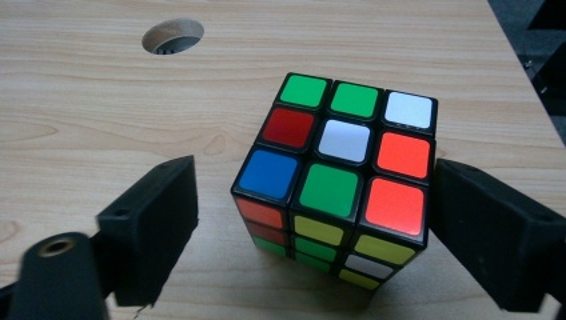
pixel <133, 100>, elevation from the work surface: 0 millimeters
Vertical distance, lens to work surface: 130 millimeters
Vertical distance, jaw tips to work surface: 33 millimeters
